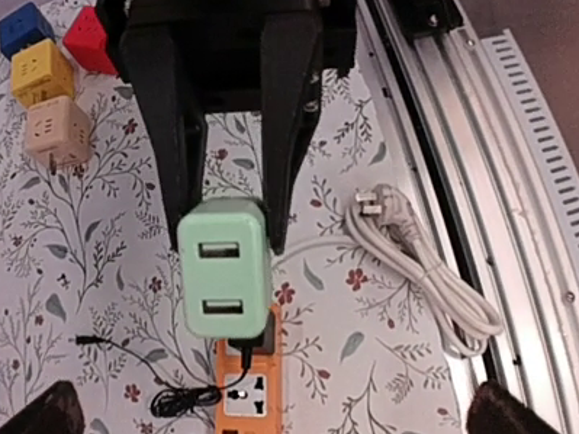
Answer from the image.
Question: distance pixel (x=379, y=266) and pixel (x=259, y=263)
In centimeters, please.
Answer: 29.4 cm

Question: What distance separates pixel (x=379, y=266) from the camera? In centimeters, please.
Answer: 42.6 cm

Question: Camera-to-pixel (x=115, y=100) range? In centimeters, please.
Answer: 53.2 cm

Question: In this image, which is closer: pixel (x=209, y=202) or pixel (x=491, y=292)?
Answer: pixel (x=209, y=202)

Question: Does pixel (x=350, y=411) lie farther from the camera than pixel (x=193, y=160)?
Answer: yes

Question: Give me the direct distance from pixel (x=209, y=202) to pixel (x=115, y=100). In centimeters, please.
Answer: 42.7 cm

